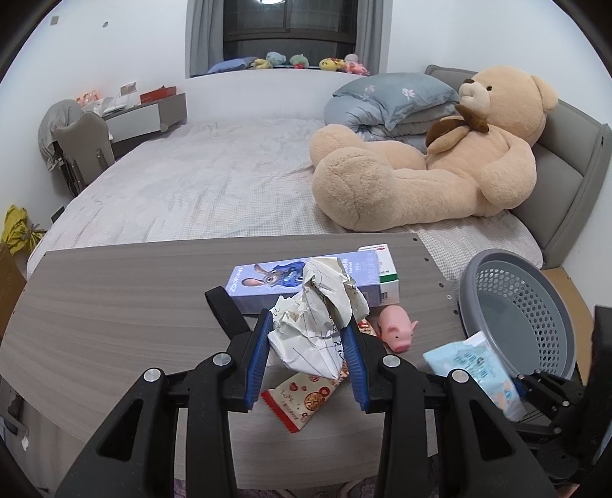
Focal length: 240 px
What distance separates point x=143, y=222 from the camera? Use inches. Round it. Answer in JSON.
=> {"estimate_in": 20}
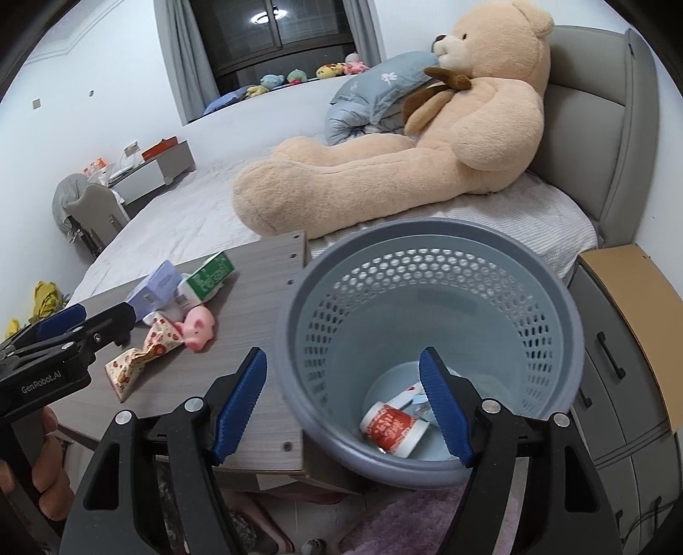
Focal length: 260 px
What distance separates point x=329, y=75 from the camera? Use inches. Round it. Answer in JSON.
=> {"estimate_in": 54}
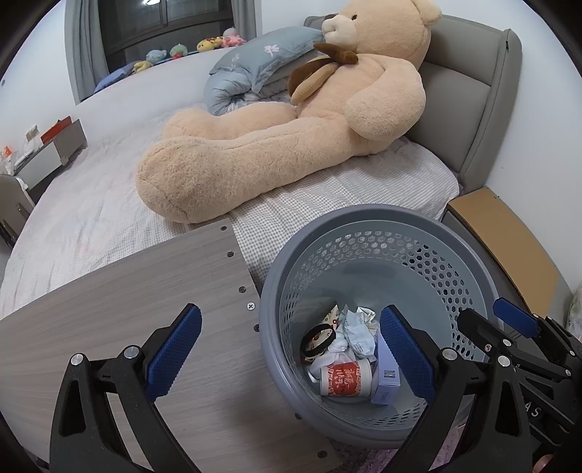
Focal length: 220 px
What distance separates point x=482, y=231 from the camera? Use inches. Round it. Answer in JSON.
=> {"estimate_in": 18}
